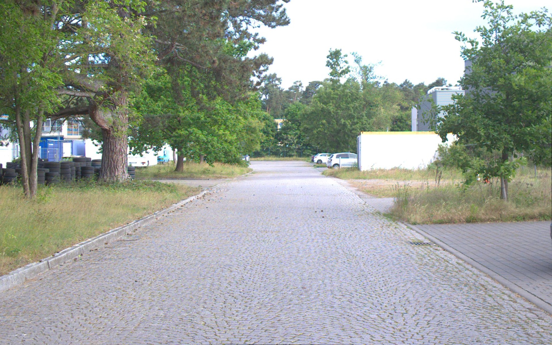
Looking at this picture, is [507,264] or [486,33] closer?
[507,264]

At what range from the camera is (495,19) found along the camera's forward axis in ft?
78.6

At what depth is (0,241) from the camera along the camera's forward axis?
13.2 metres

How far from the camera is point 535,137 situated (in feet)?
76.4

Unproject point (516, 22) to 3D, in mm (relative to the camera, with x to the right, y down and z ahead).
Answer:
(5791, -3472, 23543)

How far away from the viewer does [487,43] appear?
24842mm

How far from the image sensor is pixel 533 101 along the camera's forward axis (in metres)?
23.7

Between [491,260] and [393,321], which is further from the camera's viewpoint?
[491,260]

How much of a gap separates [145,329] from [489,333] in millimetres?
3074

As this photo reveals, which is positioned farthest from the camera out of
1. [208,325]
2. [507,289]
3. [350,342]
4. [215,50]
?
[215,50]

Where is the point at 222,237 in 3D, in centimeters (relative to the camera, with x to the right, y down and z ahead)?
(-98, 128, 1870)

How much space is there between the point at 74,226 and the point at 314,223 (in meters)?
6.34

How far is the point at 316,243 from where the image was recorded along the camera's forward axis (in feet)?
56.1

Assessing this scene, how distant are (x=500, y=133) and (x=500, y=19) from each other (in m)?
2.85

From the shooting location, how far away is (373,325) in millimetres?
8928

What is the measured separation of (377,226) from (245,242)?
502cm

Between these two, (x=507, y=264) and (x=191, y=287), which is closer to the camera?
(x=191, y=287)

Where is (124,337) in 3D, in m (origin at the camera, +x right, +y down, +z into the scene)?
(-1.27, 1.42, 8.33)

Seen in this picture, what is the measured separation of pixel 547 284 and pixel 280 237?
22.6ft

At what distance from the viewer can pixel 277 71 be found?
40938mm

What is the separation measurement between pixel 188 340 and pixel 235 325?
72cm

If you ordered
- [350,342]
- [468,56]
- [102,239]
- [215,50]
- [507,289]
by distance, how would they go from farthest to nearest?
[215,50] > [468,56] > [102,239] > [507,289] > [350,342]

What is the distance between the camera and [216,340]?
26.6 ft
